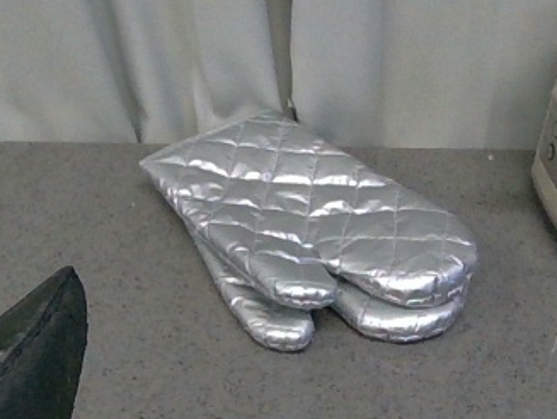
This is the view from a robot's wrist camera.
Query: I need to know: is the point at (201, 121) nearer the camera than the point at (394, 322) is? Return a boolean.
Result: false
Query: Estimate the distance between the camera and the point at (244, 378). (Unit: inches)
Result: Looks like 17.5 inches.
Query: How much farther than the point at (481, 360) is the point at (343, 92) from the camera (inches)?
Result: Approximately 6.7 inches.
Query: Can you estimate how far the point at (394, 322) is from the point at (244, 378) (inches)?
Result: Roughly 4.2 inches in a straight line.
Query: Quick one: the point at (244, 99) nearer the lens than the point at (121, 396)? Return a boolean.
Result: false
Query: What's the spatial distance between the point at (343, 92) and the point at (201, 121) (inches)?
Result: They're about 5.6 inches apart.
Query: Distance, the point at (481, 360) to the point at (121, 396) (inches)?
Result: Best guess: 9.2 inches.
